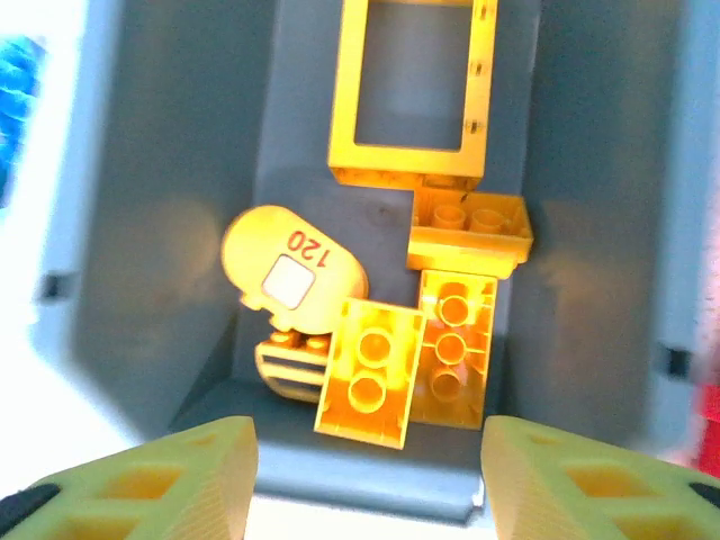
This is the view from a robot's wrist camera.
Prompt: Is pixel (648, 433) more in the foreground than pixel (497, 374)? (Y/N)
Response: Y

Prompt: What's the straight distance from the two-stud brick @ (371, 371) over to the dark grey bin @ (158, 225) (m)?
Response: roughly 0.086m

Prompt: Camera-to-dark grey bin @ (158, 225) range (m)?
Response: roughly 0.135m

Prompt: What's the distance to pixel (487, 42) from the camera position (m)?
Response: roughly 0.179m

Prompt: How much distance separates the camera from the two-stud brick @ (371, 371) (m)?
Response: roughly 0.157m

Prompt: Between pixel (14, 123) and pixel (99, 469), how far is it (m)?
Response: roughly 0.211m

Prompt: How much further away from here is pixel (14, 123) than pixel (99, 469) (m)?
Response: roughly 0.138m

